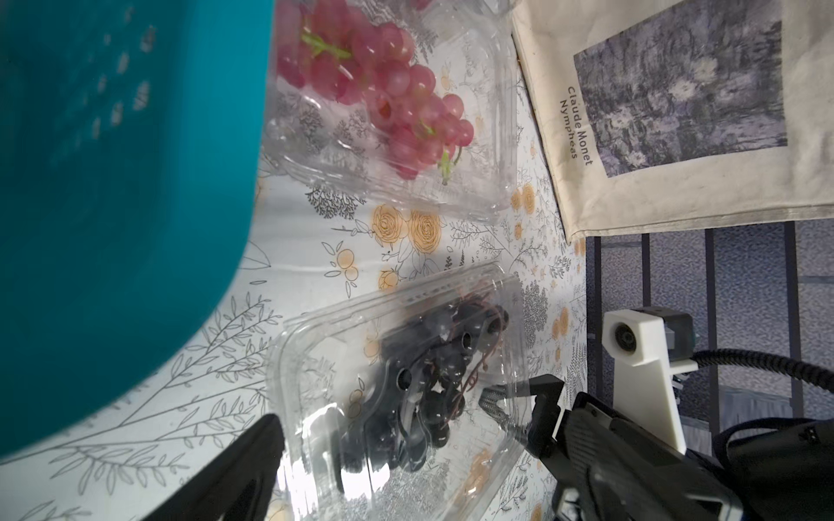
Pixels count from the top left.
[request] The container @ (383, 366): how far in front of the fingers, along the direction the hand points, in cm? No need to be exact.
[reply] Approx. 9 cm.
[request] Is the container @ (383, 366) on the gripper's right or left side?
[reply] Going by the photo, left.
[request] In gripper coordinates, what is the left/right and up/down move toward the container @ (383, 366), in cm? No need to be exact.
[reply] Shift 3 cm to the left and 7 cm down.
